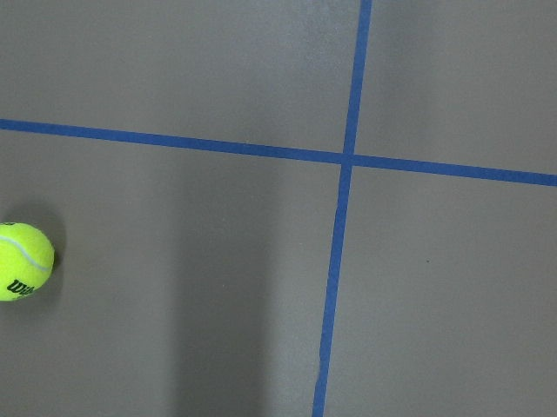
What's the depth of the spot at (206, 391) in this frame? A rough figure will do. Maybe 37cm.
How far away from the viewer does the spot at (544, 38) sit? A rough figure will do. Looks like 35cm.
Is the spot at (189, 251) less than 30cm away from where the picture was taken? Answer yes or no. no
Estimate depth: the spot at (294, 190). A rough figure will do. That's 37cm.
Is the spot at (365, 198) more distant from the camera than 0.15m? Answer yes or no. yes
